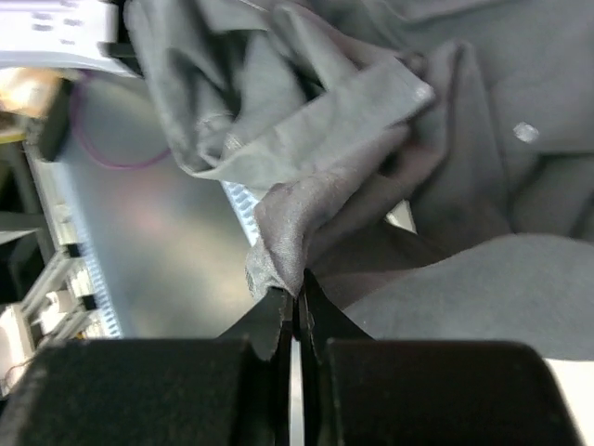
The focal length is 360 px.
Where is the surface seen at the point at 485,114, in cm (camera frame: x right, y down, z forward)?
(13.8, -8.3, 26.8)

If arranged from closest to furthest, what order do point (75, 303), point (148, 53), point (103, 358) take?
point (103, 358)
point (148, 53)
point (75, 303)

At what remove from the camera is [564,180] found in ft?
0.840

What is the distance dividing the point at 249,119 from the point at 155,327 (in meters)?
0.383

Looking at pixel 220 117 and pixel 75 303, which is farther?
pixel 75 303

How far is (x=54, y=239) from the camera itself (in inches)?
28.92

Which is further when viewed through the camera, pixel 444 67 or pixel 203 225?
pixel 203 225

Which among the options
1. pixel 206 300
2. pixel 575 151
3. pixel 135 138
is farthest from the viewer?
pixel 135 138

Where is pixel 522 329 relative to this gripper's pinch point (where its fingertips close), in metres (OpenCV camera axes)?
(0.120, 0.035, 0.042)

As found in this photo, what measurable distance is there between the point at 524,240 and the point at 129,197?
1.818 ft

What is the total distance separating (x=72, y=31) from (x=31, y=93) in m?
0.494

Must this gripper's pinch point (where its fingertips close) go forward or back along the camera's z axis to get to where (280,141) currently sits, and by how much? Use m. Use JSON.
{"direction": "forward", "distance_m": 0.112}

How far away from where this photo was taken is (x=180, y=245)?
1.679 feet

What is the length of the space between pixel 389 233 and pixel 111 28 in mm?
309

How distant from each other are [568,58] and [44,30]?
0.430 meters

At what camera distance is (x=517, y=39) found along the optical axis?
0.268 m

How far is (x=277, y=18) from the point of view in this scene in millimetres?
289

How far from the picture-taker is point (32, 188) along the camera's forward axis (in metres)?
2.206

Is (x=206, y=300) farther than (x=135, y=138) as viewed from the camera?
No

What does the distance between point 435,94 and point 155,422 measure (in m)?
0.282

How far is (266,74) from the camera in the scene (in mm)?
310

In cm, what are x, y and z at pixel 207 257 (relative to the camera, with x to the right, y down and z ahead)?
(-12.3, 4.1, 48.1)

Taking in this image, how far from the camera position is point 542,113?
0.839 feet

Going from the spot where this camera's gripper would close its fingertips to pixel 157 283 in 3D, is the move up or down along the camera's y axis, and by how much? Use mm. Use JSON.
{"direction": "down", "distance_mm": 66}

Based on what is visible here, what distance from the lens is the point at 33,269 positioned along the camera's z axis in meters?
2.177

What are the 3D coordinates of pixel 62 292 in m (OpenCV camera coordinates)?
(-0.470, 0.129, 0.710)

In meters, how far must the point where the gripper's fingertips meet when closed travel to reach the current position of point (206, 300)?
0.366
